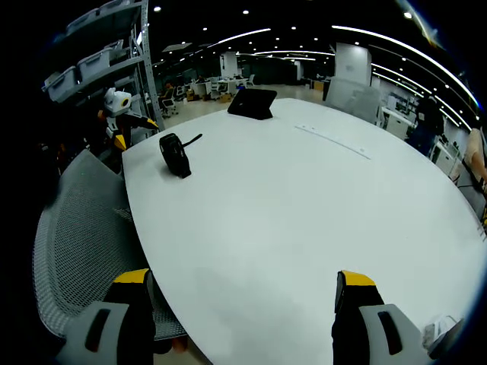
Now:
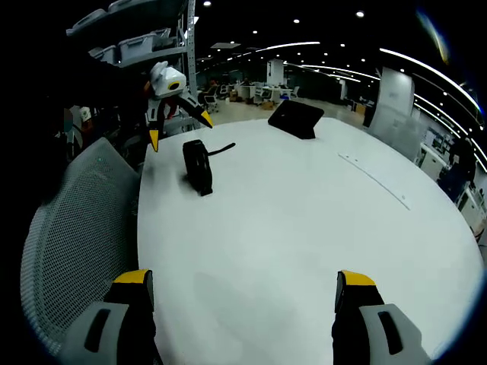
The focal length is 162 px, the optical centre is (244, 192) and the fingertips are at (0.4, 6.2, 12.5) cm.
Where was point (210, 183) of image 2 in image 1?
[188, 167]
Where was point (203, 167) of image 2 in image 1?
[180, 154]
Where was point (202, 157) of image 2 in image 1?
[178, 146]
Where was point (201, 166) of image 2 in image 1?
[178, 153]
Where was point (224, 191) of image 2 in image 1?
[202, 177]
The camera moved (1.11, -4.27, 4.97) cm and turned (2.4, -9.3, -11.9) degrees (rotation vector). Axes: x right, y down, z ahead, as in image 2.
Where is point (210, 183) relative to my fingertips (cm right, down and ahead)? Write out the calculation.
Same point in image 1: (188, 167)
Lens distortion: too large to triangulate
Depth ~ 31.0 cm
Right of the camera = (x - centre x) * depth / focal length = (210 - 244) * 31.0 / 162 = -6.5 cm
Down from the camera = (y - centre y) * depth / focal length = (183 - 192) * 31.0 / 162 = -1.7 cm
From the fingertips = (right, down, depth) - fingertips = (-6.5, -1.7, 31.0) - (0.4, 6.2, 12.5) = (-6.9, -7.9, 18.5) cm
If I closed now, would that point be between the fingertips? no
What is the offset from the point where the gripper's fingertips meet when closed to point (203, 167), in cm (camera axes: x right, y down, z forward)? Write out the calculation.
Same point in image 1: (180, 154)
Lens distortion: too large to triangulate
Depth ~ 30.3 cm
Right of the camera ~ -8.0 cm
Down from the camera ~ -4.8 cm
From the fingertips = (right, down, depth) - fingertips = (-8.0, -4.8, 30.3) - (0.4, 6.2, 12.5) = (-8.4, -11.0, 17.8) cm
If I closed now, would that point be between the fingertips? no
